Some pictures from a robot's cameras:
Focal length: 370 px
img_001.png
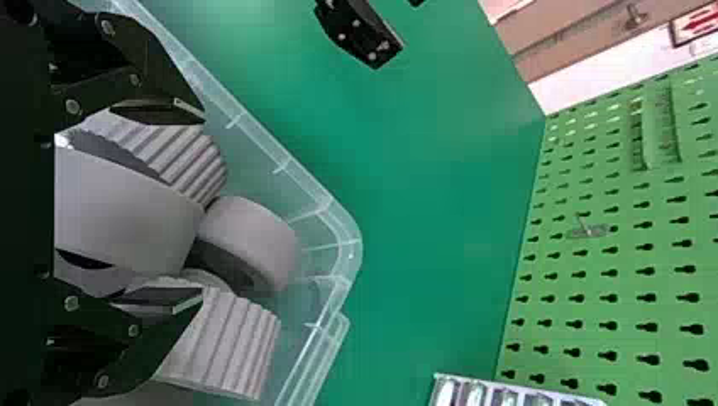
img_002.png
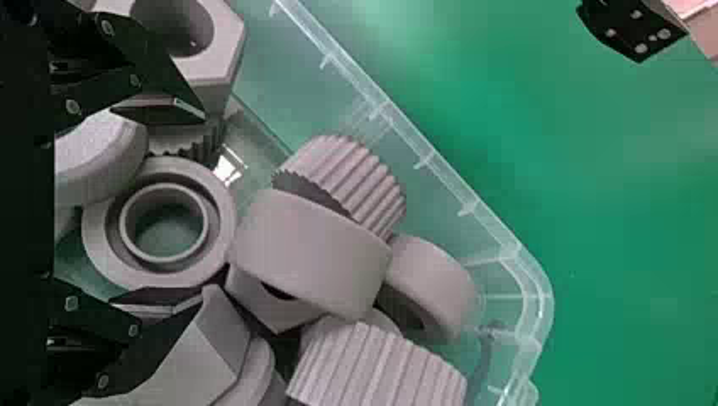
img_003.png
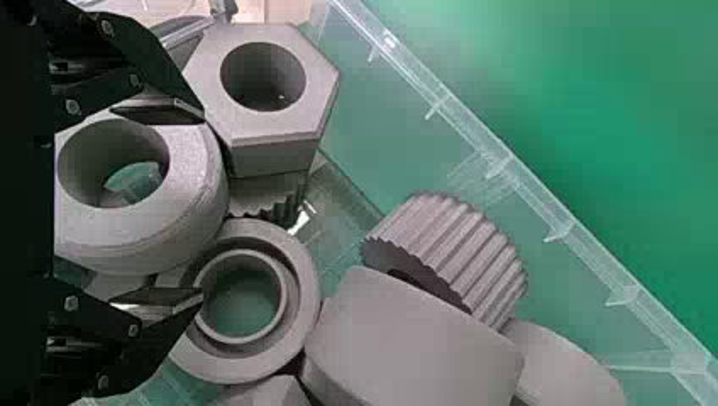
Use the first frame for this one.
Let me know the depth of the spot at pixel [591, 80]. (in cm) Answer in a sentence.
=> The range from the camera to the spot at pixel [591, 80] is 122.8 cm.
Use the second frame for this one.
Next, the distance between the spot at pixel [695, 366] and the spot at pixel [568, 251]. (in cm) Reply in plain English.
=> Straight-line distance, the spot at pixel [695, 366] to the spot at pixel [568, 251]: 28.3 cm.
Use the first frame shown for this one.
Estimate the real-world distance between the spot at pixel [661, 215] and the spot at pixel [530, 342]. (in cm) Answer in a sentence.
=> Between the spot at pixel [661, 215] and the spot at pixel [530, 342], the distance is 32.1 cm.
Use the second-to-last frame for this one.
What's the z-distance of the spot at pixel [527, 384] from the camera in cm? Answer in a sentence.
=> By my estimate, the spot at pixel [527, 384] is 24.9 cm from the camera.
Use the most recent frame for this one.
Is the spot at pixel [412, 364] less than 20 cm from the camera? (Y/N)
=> Y
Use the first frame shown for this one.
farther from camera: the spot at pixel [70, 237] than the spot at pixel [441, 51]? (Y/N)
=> N
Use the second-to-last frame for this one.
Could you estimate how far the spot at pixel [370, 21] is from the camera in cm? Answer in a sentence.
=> From where the picture was taken, the spot at pixel [370, 21] is about 44.3 cm away.
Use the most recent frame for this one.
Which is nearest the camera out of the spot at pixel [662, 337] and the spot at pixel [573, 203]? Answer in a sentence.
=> Of the spot at pixel [662, 337] and the spot at pixel [573, 203], the shallower in depth is the spot at pixel [662, 337].
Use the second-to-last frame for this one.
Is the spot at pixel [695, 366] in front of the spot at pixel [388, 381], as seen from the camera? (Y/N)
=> N
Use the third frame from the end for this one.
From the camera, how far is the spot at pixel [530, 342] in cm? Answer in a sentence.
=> The estimated depth of the spot at pixel [530, 342] from the camera is 64.2 cm.
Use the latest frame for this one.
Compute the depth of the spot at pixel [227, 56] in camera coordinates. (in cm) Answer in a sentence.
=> From where the picture was taken, the spot at pixel [227, 56] is about 22.2 cm away.
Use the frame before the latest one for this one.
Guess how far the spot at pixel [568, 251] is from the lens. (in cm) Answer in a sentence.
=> Relative to the camera, the spot at pixel [568, 251] sits at a depth of 48.4 cm.
